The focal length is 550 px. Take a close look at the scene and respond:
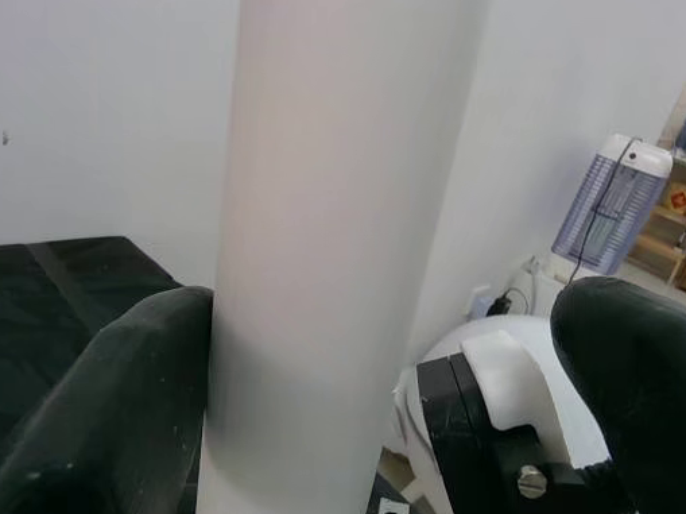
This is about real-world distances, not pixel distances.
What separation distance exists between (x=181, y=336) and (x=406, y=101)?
0.045 m

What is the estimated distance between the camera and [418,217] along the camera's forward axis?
0.079 metres

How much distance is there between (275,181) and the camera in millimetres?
75

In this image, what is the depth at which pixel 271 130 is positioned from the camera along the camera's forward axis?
2.91 inches

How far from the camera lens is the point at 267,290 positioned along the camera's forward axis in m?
0.079

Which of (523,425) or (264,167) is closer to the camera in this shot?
(264,167)

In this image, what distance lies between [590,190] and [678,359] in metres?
1.168

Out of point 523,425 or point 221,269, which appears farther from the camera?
point 523,425

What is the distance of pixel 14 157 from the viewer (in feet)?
1.540

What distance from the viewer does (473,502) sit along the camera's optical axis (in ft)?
0.388

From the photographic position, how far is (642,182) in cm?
107.6

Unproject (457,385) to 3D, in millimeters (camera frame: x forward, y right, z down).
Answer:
(122, 26, 29)

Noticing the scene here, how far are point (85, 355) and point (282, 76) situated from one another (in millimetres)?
43

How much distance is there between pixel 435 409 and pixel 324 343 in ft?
0.167

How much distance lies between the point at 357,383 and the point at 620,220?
118.1cm

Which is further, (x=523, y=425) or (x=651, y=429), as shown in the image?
(x=523, y=425)

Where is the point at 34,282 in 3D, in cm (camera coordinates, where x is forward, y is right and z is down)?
(47.6, -26.7, 2.2)

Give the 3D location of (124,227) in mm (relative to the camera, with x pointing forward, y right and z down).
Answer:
(555, -219, -30)

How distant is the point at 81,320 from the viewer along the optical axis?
1.529ft

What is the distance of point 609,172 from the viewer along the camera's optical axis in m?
1.086

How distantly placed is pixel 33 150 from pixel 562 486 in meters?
0.500
